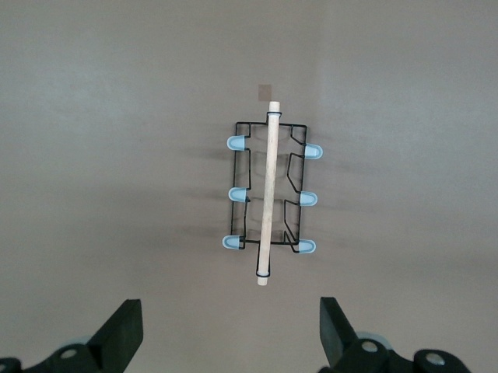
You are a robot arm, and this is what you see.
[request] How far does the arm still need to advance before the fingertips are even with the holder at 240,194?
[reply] 14.3 in
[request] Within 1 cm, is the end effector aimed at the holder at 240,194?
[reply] no
